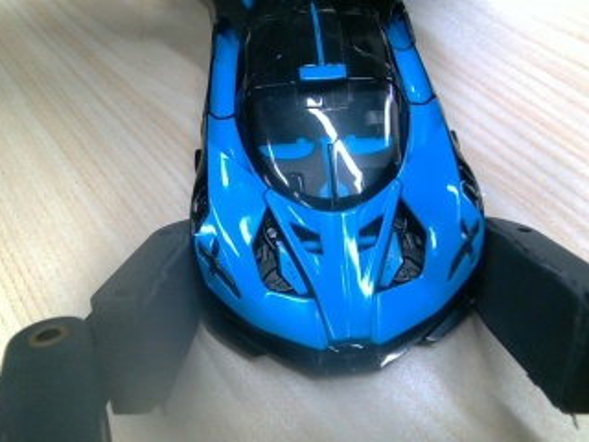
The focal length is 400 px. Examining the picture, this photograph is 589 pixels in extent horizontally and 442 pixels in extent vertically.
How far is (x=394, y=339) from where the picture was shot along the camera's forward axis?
0.08 metres

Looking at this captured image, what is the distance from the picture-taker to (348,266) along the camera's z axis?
0.09m

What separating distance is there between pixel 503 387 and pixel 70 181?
134 millimetres

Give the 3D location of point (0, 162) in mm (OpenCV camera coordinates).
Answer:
(-96, -19, 132)

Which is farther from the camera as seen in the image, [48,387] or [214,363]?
[214,363]

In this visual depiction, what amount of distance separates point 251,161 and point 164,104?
0.06 metres

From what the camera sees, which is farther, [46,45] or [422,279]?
[46,45]

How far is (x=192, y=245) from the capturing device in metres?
0.08

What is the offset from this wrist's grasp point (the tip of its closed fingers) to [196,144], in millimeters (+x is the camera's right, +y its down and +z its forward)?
(-44, -32, 20)

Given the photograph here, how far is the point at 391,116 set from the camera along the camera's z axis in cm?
8.7

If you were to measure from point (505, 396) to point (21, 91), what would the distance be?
18.3 cm

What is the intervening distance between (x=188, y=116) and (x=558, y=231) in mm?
121

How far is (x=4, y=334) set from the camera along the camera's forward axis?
0.338 ft

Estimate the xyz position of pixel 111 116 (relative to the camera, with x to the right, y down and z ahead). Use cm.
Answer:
(-6.4, -3.6, 14.0)

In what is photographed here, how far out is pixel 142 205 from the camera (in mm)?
121

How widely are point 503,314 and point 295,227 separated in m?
0.05

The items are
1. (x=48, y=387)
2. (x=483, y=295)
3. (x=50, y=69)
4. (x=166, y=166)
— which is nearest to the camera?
(x=48, y=387)

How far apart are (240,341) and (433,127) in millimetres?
67

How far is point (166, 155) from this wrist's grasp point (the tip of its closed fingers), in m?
0.06

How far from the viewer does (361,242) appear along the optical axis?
3.50 inches

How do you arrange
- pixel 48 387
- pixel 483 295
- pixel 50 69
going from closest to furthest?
pixel 48 387, pixel 483 295, pixel 50 69

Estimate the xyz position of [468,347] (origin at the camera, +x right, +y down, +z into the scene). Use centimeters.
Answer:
(4.3, 3.1, 9.7)

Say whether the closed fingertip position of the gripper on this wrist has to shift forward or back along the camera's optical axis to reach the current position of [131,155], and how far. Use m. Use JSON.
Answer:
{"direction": "forward", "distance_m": 0.019}

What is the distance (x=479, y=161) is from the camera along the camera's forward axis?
0.411 ft

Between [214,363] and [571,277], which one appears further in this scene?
[214,363]

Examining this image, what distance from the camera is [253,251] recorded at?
90mm

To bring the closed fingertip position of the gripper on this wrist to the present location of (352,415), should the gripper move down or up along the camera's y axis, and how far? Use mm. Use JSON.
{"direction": "down", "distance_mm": 38}
